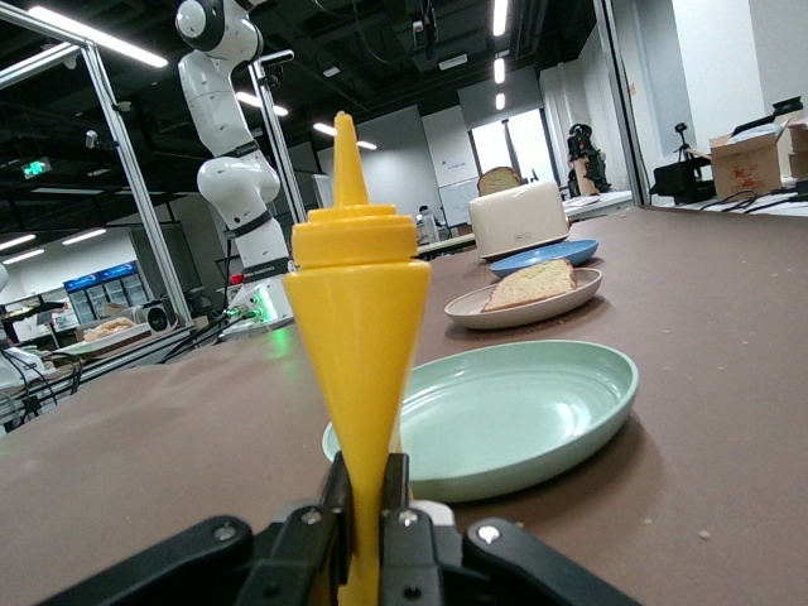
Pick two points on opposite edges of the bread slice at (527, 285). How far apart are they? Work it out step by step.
Actual span ≈ 10.7 cm
Edge pixels: (490, 297), (572, 272)
Span in the image = √((572 − 490)² + (297 − 272)²) = 86 px
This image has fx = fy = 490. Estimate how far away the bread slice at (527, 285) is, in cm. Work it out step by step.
Depth = focal length × actual span ÷ span in the image = 490 × 10.7 ÷ 86 = 61.0 cm
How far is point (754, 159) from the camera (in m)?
1.112
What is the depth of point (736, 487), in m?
0.201
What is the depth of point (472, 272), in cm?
112.8
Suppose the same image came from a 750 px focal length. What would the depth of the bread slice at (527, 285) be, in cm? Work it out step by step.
Depth = focal length × actual span ÷ span in the image = 750 × 10.7 ÷ 86 = 93.3 cm
